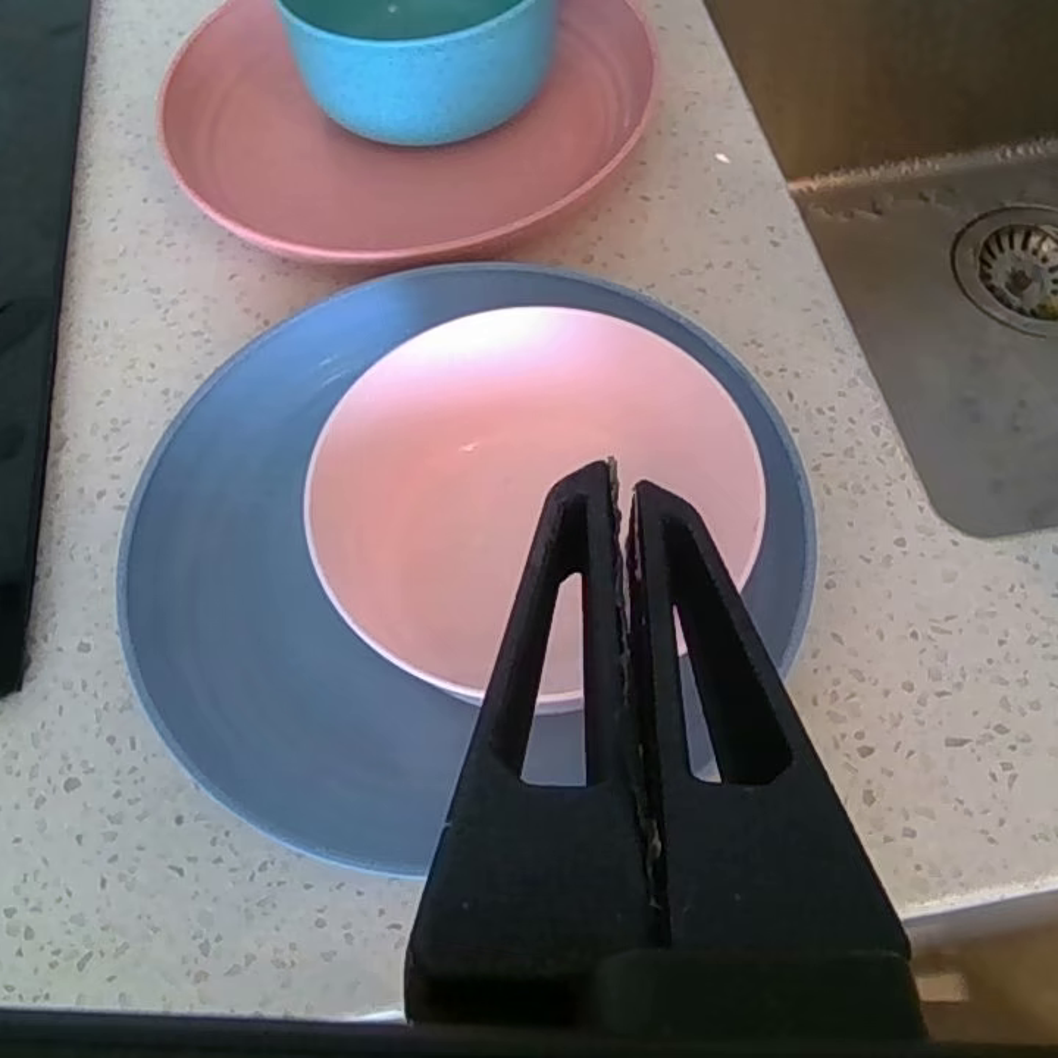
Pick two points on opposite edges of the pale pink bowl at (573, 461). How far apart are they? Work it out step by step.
Actual size: about 11.9 cm
Edge pixels: (317, 572), (728, 395)
Apparent size = sqrt((728 - 317)^2 + (572 - 395)^2) = 447 px
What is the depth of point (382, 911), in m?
0.249
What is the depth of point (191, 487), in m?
0.291
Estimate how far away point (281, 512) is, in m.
0.296
